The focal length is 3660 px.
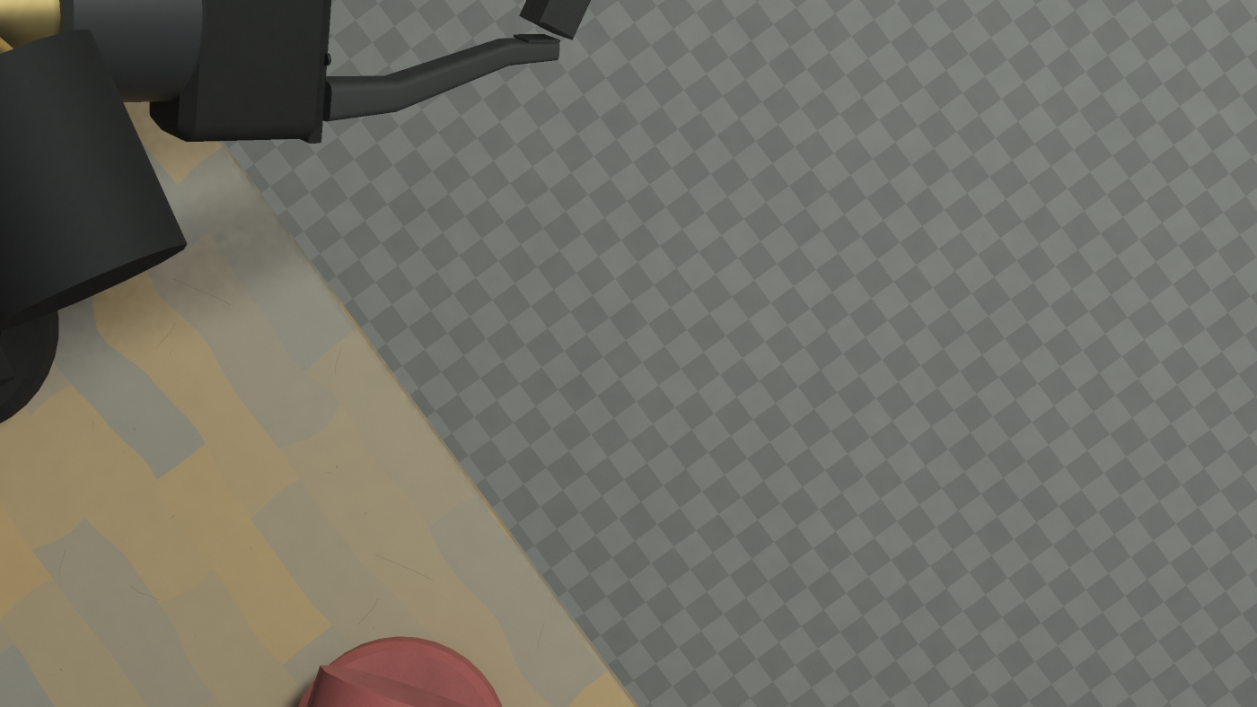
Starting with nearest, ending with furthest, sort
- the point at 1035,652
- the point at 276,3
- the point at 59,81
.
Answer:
the point at 59,81
the point at 276,3
the point at 1035,652

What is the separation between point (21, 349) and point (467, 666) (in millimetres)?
244

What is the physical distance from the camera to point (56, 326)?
1.657 m

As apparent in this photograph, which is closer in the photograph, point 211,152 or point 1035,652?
point 211,152

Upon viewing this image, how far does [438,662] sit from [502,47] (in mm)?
320

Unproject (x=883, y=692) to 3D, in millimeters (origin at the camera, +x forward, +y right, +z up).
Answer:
(2492, 173, -231)

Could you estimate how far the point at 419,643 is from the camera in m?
1.638

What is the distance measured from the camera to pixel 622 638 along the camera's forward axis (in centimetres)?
249.2

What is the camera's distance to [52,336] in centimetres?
164.7

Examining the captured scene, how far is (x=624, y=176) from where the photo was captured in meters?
2.493

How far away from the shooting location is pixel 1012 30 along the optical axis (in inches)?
98.14

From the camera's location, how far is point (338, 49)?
98.14 inches

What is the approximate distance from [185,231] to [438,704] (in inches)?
11.52

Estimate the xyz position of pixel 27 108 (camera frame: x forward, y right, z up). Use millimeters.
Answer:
(1233, -202, 83)

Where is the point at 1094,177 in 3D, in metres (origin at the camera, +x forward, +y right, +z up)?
(2.493, 0.317, 0.120)

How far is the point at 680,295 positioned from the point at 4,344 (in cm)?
91.5

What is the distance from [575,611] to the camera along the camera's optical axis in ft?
8.177

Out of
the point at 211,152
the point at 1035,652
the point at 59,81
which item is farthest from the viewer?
the point at 1035,652

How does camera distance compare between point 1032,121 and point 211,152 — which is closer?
point 211,152

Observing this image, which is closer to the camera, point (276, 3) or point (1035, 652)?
point (276, 3)

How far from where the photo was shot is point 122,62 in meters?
1.335

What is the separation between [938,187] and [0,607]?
3.245ft

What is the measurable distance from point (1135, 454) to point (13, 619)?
1.035 metres
